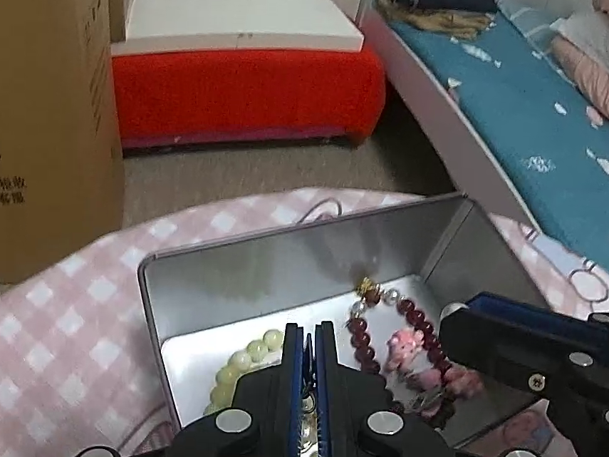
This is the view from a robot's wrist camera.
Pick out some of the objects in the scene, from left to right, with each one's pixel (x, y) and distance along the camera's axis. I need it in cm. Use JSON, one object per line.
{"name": "gray metal tray", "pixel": [203, 304], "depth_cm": 17.6}
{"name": "red cloth", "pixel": [235, 95], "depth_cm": 113.9}

